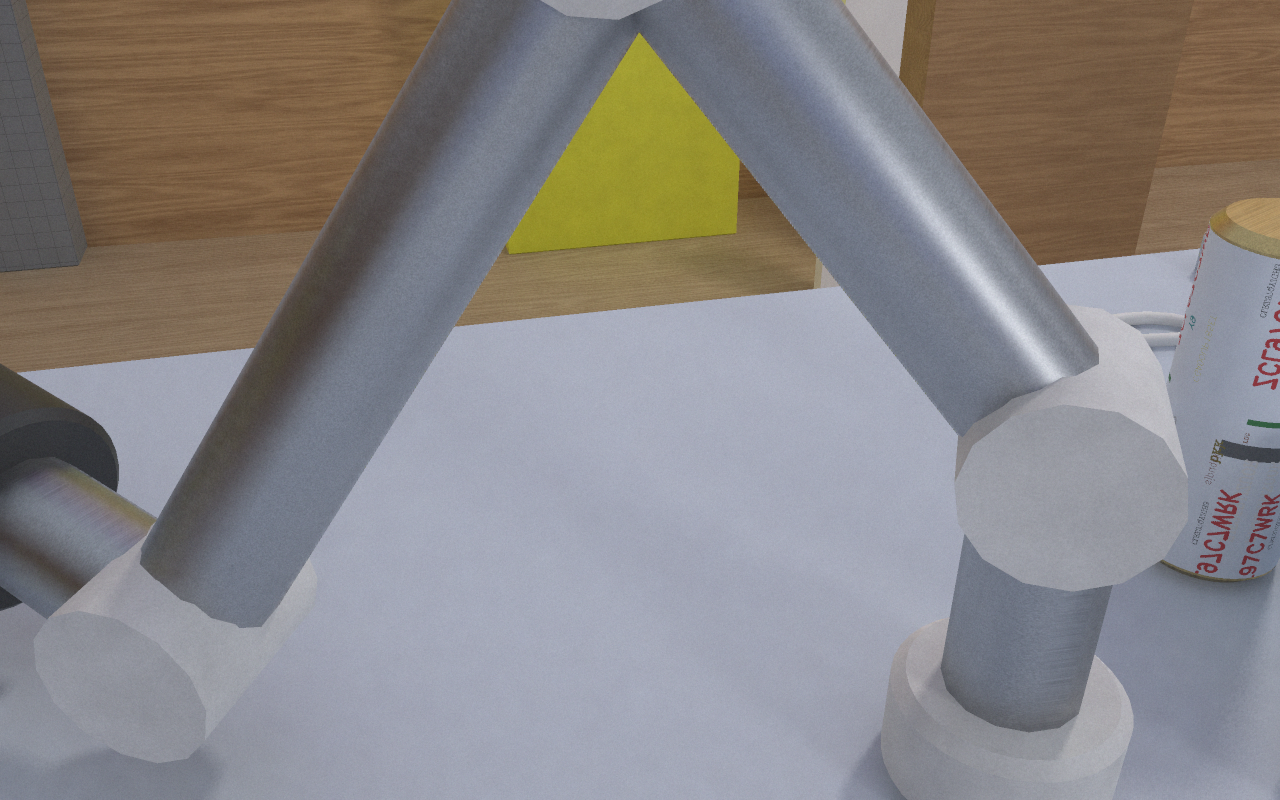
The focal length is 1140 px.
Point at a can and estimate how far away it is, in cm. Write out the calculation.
Location: (1231, 399)
Endpoints: (1219, 210), (1219, 581)
Apparent size = 581 - 210 = 371 px
Physical size: about 13.6 cm
Distance from the camera = focal length * physical size / apparent size = 1140 * 13.6 / 371 = 41.8 cm
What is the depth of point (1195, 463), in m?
0.406
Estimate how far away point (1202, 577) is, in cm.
42.3
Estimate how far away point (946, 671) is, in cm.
32.8
